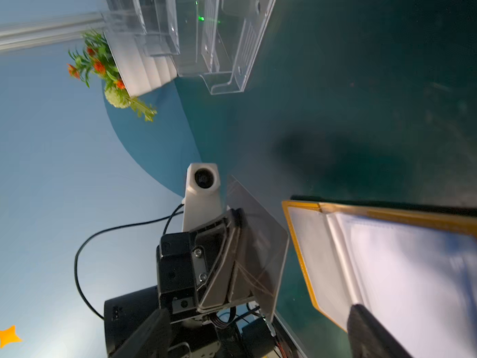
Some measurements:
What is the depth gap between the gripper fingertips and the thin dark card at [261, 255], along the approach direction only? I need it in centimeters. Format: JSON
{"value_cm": 4.7}

